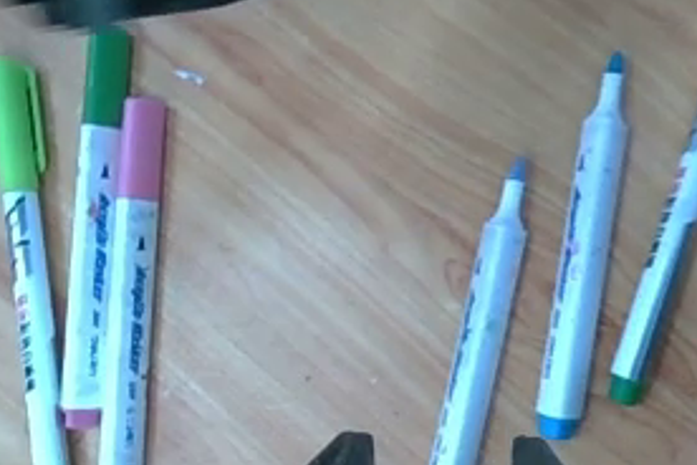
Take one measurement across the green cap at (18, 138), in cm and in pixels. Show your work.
Real size ≈ 4.0 cm
Edge pixels: (9, 59), (25, 189)
Size in the image = sqrt((25 - 9)^2 + (189 - 59)^2) = 131 px
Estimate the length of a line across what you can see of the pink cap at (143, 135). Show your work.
Real size ≈ 3.0 cm
Edge pixels: (137, 197), (148, 99)
Size in the image = sqrt((148 - 137)^2 + (197 - 99)^2) = 99 px
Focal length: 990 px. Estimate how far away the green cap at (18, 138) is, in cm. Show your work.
Depth = focal length * real size / size in the image = 990 * 4.0 / 131 = 30.2 cm
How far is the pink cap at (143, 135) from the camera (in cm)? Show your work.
Depth = focal length * real size / size in the image = 990 * 3.0 / 99 = 30.0 cm
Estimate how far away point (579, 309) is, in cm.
28.0
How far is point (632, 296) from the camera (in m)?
0.288
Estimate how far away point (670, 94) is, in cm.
28.4
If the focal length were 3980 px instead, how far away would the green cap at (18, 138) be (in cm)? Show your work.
Depth = focal length * real size / size in the image = 3980 * 4.0 / 131 = 121.5 cm
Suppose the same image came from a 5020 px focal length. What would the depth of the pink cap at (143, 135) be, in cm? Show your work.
Depth = focal length * real size / size in the image = 5020 * 3.0 / 99 = 152.1 cm
